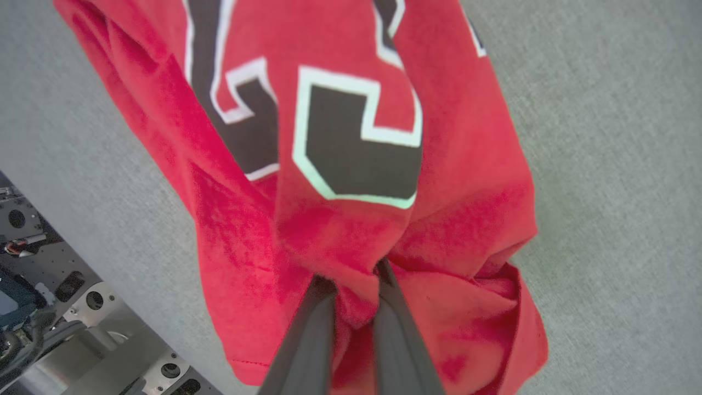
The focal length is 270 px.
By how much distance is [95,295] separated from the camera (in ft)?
1.235

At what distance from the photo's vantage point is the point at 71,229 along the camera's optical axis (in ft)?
0.407

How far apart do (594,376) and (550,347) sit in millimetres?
41

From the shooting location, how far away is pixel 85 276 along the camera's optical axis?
0.374 m

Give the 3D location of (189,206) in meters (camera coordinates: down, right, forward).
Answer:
(0.005, -0.073, 0.122)

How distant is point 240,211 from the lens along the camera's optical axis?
11.9cm

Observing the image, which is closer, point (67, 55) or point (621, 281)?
point (67, 55)

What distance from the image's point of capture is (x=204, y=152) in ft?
0.353

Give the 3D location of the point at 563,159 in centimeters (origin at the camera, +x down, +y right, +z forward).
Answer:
(-1.7, 9.8, 12.1)

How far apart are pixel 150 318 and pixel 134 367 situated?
28.6cm

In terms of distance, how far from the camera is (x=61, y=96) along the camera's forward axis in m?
0.113

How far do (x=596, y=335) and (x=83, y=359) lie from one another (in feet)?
1.558

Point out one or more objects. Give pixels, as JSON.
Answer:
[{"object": "shirt", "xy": [472, 181]}]

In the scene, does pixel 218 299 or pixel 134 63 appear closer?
pixel 134 63

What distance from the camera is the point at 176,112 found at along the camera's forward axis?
0.105 meters

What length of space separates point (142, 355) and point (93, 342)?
0.190 ft
